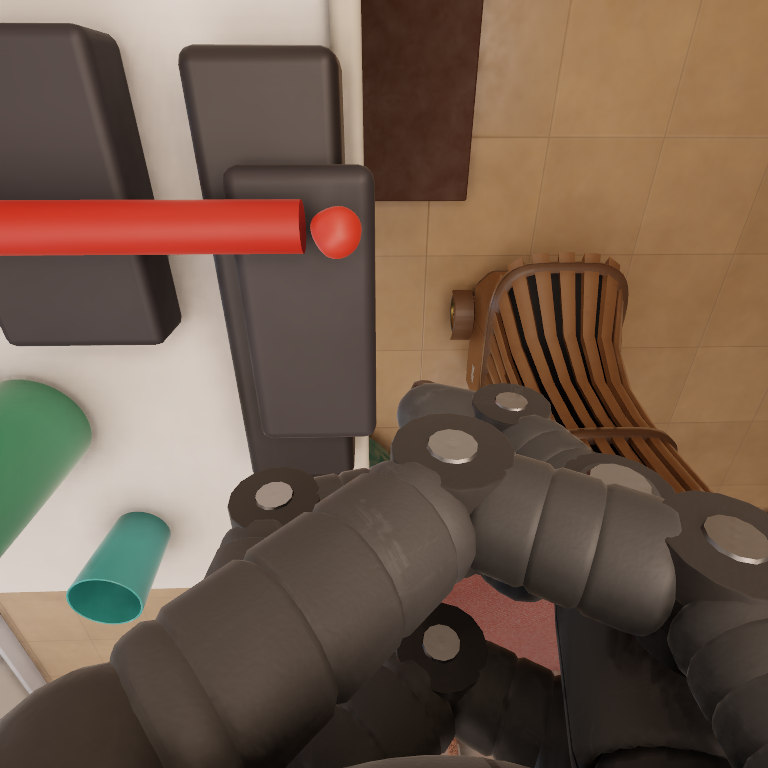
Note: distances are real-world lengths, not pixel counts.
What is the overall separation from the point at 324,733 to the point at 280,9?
0.37m

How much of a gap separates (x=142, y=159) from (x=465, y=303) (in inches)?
40.60

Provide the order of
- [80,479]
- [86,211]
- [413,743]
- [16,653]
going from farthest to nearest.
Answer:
[16,653] → [80,479] → [86,211] → [413,743]

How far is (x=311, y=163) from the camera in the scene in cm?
28.7

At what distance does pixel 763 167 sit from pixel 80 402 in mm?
1634

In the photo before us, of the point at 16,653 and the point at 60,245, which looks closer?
the point at 60,245

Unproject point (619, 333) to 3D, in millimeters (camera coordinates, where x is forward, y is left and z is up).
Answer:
(1106, -560, 120)

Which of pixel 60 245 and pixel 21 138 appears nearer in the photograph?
pixel 60 245

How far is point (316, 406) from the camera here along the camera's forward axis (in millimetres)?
353

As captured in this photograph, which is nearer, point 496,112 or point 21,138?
point 21,138

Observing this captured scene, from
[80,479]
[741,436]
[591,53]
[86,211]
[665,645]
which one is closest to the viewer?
[665,645]

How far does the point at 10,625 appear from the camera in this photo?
2.13 metres

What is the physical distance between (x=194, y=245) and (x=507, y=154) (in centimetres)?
115.8

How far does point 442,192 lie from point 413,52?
1.030 feet

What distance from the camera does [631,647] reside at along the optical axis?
6.3 cm

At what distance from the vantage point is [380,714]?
0.253 ft

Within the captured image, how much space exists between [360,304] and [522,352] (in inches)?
32.66

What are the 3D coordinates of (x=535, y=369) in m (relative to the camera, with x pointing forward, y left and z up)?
(1.062, -0.346, 0.033)

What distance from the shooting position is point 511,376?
42.73 inches

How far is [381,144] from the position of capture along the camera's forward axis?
45.92 inches

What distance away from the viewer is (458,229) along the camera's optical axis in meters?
1.29

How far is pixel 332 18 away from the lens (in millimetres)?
289

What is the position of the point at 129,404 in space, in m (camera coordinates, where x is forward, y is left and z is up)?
(0.440, 0.241, -0.019)
